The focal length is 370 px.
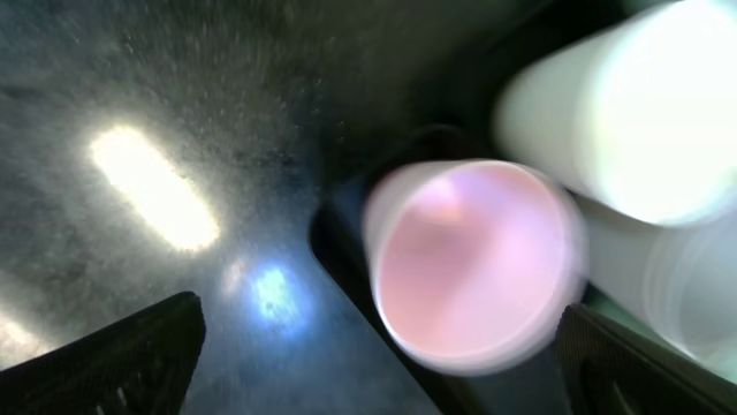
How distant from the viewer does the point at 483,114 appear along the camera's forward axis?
0.211 meters

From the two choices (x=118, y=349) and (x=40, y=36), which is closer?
(x=118, y=349)

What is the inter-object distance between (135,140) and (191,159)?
0.028 m

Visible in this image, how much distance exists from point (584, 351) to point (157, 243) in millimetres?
194

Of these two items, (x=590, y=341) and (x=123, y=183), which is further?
(x=123, y=183)

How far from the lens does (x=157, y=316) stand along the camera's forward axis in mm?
81

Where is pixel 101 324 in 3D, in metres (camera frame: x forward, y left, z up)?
(0.199, 0.139, -0.062)

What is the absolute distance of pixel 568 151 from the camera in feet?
0.475

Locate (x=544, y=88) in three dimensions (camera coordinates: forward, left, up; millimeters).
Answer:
(164, -81, 53)

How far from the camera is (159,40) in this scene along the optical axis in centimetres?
17.7

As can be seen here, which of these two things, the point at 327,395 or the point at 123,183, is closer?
the point at 123,183

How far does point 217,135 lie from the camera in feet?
0.624

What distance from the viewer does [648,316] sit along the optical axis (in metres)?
0.158

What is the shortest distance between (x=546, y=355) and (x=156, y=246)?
25.2 cm

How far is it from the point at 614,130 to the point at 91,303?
0.253 m

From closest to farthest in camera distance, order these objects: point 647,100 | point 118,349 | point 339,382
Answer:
point 118,349
point 647,100
point 339,382

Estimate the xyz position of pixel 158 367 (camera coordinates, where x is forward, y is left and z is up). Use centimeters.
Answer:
(7.8, 4.3, -3.3)

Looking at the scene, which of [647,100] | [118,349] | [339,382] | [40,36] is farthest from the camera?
[339,382]

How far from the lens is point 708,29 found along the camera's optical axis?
12.6 cm

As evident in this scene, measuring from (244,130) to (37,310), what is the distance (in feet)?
0.466

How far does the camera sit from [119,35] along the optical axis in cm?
17.4

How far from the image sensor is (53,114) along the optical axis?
0.176m

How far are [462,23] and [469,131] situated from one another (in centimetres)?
5.8
